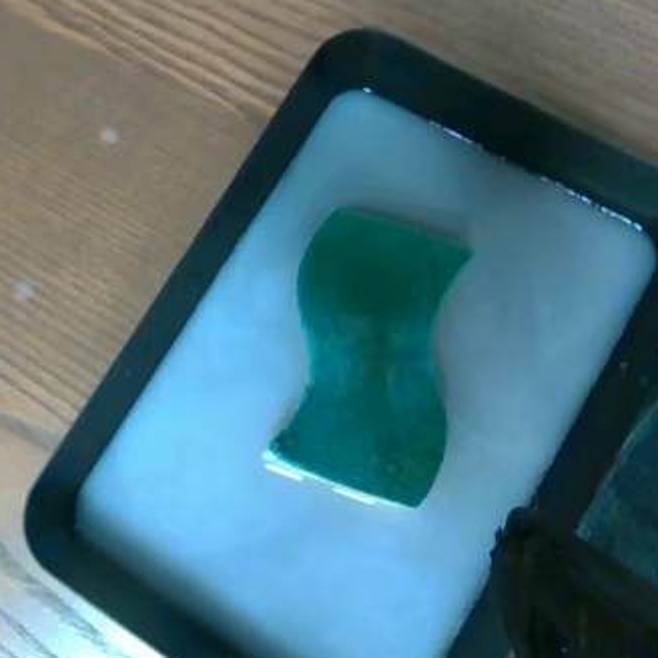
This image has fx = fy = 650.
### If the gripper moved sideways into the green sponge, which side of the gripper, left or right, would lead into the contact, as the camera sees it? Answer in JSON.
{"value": "right"}

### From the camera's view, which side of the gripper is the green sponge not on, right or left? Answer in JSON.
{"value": "left"}

